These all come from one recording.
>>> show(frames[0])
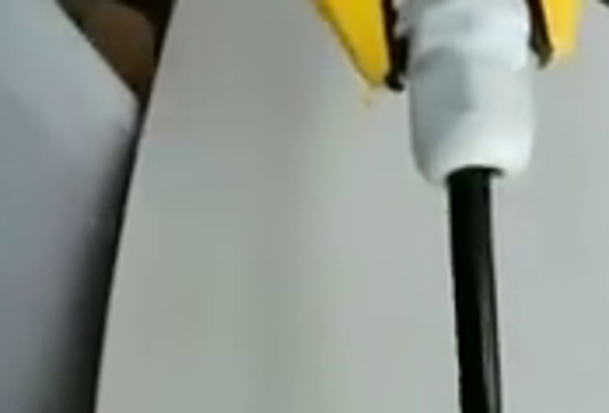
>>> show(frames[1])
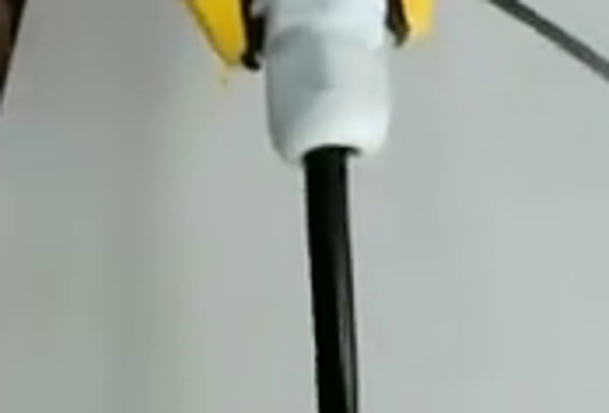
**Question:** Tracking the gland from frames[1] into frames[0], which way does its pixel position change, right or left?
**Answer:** right

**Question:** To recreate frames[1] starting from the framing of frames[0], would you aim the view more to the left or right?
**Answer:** right

